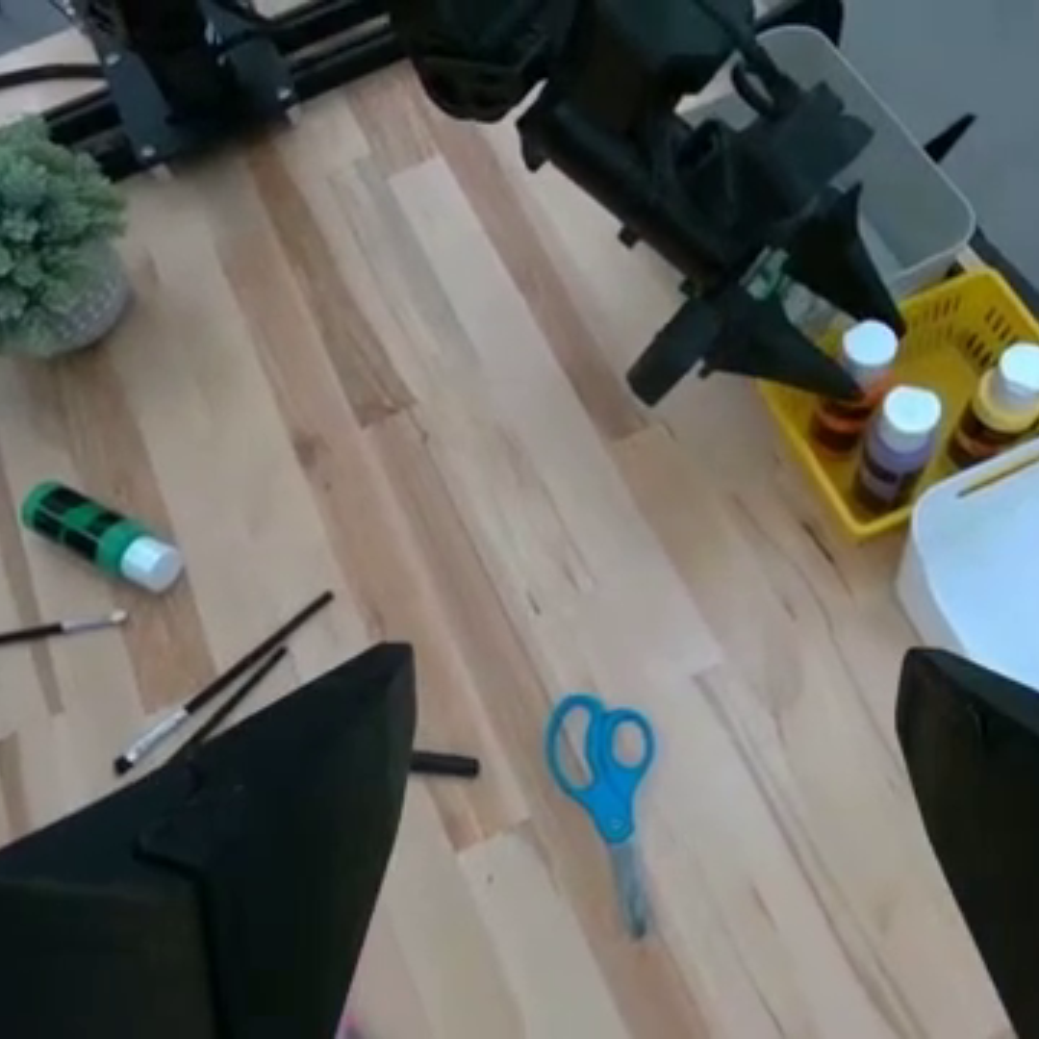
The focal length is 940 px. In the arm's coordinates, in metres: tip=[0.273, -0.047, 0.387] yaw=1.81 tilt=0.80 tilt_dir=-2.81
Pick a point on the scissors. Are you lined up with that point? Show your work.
Scissors: pixel (607, 795)
Going straight down, the gripper lands at: (667, 895)
Offset right in the picture ≈ -0.029 m
Offset up in the picture ≈ 0.048 m
Picture right, in the arm's axes = (cos(yaw), sin(yaw)) = (cos(1.81), sin(1.81)) = (-0.237, 0.972)
Picture up, in the arm's axes = (-sin(yaw), cos(yaw)) = (-0.972, -0.237)
Move = offset right * picture right + offset up * picture up = -0.029 * (-0.237, 0.972) + 0.048 * (-0.972, -0.237) = (-0.040, -0.040) m
Goal = tip + move = (0.273, -0.047) + (-0.040, -0.040) = (0.233, -0.087) m
Length of the move = sqrt((-0.040)^2 + (-0.040)^2) = 0.057 m
Lined up (within 0.02 m)? 0.057 >= 0.02, so no
